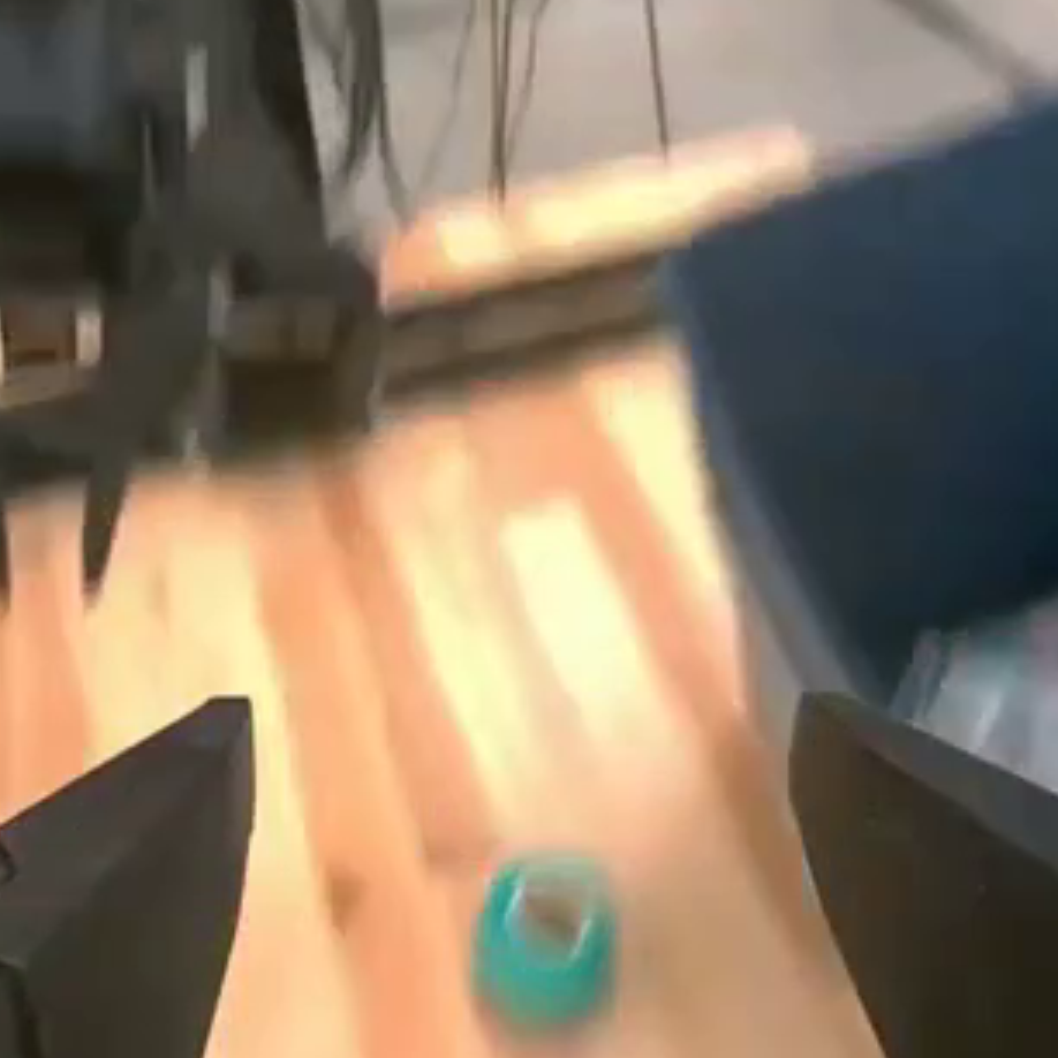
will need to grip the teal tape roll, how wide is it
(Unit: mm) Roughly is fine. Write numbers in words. Fifty-one millimetres
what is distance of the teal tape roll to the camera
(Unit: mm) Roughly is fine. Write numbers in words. Four hundred nine millimetres
